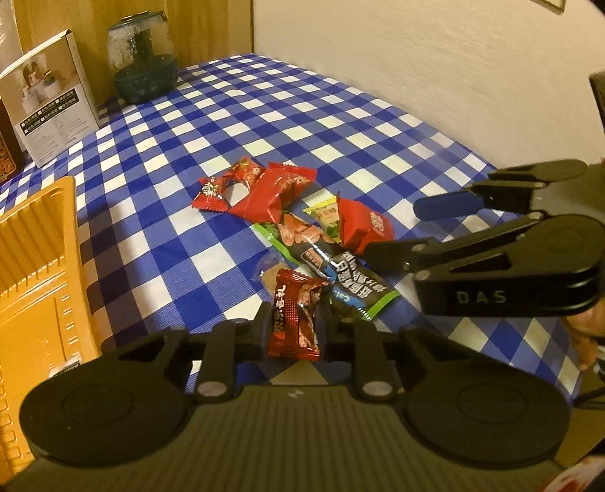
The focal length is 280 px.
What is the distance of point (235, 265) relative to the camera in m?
0.211

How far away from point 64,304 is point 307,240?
220mm

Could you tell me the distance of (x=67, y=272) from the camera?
0.134 m

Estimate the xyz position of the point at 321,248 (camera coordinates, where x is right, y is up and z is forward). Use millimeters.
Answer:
(18, -6, 191)

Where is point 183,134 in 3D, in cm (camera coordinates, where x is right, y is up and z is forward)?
(-14.6, 13.7, 33.2)

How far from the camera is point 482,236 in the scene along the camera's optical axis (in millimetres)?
106

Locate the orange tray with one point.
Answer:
(34, 265)

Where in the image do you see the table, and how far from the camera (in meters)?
(340, 114), 0.369 meters

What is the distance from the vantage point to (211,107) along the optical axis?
38.1 centimetres

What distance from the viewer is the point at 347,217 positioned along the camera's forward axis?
0.193 metres

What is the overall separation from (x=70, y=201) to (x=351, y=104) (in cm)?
38.6

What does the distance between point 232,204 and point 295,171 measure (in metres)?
0.064

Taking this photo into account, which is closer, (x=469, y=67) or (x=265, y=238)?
(x=265, y=238)

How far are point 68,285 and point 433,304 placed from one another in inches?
7.73

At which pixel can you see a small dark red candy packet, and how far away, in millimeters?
(293,318), 150 millimeters

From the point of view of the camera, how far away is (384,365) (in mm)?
69

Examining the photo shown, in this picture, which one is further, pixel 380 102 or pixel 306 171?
pixel 380 102

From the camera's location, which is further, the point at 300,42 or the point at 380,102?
the point at 300,42

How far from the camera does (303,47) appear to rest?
0.472 meters

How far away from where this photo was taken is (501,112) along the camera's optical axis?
0.264 m
